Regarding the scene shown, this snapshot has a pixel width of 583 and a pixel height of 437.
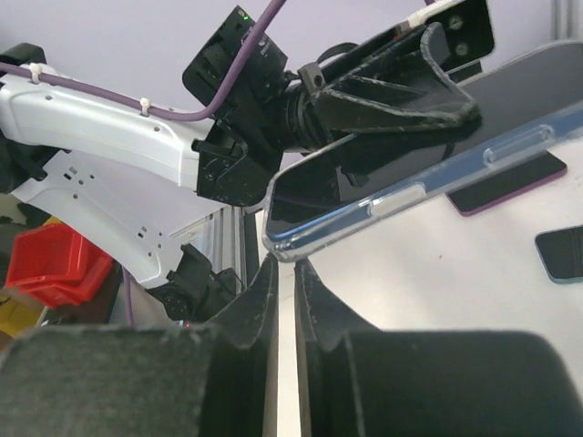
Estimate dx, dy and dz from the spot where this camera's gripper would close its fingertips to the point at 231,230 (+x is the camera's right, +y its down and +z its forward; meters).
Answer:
(-0.125, -0.002, 0.593)

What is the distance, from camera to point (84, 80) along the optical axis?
2.020 feet

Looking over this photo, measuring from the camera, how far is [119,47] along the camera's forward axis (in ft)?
1.945

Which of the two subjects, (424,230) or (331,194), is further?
(424,230)

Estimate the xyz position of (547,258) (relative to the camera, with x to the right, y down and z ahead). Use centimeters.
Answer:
(28.6, 3.9, 39.4)

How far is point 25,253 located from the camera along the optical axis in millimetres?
779

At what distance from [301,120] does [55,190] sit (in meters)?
0.276

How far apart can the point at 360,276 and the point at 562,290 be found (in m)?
0.234

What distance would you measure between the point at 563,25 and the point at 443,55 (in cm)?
66.7

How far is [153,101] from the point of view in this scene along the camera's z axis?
0.656 m

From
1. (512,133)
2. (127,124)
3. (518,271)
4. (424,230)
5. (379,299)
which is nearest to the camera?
(512,133)

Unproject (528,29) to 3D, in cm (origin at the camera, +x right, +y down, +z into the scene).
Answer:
(44.8, -36.7, 66.7)

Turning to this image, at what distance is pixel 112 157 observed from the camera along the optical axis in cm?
31.5

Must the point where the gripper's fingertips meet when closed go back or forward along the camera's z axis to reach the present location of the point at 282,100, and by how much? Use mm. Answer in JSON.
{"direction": "forward", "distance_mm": 120}

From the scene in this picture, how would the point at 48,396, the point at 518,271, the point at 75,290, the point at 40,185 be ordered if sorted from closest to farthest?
1. the point at 48,396
2. the point at 40,185
3. the point at 518,271
4. the point at 75,290

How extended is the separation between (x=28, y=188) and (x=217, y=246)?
0.402 m

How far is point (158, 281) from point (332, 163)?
0.367 m

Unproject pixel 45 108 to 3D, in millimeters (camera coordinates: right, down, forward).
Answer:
(-201, -93, 285)

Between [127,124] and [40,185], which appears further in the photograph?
[40,185]

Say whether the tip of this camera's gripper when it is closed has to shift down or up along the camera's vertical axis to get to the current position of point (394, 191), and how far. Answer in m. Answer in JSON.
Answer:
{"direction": "up", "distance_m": 0.028}

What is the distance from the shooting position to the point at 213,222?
2.617 ft

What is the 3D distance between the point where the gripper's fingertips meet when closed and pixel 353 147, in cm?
6.4

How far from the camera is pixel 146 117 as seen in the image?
0.971ft

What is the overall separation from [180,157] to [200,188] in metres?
0.032

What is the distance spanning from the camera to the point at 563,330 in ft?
1.140

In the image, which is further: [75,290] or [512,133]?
[75,290]

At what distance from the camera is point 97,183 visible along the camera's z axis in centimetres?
40.6
